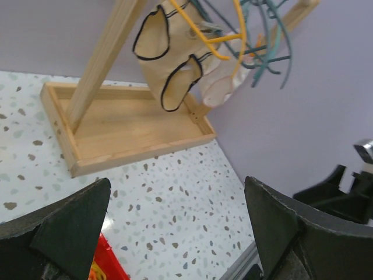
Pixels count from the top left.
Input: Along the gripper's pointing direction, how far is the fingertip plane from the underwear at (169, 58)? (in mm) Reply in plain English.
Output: Looking down the gripper's axis, the fingertips are behind the underwear at (169, 58) by 414 millimetres.
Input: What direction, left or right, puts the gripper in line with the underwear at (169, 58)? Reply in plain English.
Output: Relative to the gripper, the underwear at (169, 58) is on the left.
